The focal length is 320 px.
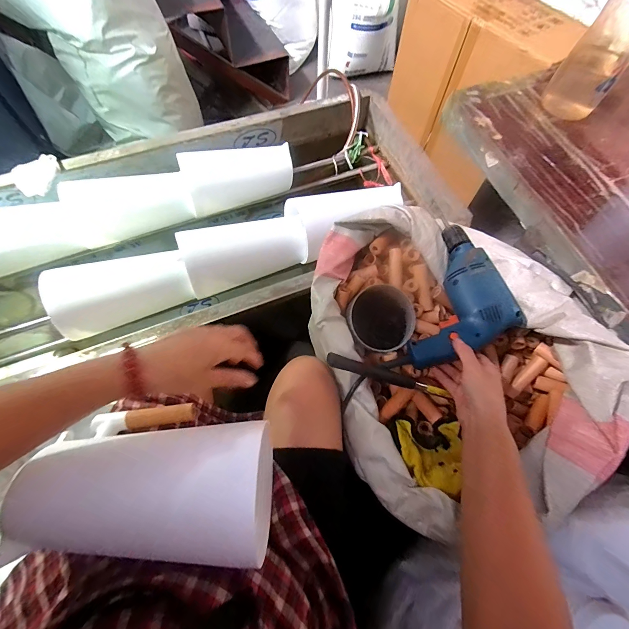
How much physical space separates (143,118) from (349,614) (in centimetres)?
131.3

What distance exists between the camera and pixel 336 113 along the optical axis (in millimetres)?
829

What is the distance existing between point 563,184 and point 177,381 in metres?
0.638

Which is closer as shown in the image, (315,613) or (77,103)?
(315,613)

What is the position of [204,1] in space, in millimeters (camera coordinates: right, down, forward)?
(-409, -1163, 1194)

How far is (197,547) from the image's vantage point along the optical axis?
0.297 metres

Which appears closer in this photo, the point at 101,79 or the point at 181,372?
the point at 181,372

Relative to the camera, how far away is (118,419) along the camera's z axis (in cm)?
39.6

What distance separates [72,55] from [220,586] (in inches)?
52.17

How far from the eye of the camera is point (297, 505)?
38.2cm

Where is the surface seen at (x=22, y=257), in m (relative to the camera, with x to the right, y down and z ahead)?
(-0.545, -0.106, 0.600)

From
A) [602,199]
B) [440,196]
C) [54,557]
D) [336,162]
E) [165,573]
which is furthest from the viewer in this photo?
[336,162]

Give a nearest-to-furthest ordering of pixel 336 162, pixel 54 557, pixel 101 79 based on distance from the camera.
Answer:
1. pixel 54 557
2. pixel 336 162
3. pixel 101 79

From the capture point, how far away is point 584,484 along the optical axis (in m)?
0.397

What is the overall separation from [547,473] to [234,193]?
2.378 feet

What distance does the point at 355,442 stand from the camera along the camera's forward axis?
0.457 meters

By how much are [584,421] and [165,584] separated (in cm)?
51.5

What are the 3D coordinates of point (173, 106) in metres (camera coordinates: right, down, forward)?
(-0.474, -0.702, 1.084)

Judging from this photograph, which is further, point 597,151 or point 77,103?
point 77,103

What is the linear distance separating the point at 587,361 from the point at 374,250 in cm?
33.5

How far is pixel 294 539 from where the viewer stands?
36.1cm

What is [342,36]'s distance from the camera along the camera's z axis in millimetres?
1466

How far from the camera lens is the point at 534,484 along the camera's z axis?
40.5 centimetres
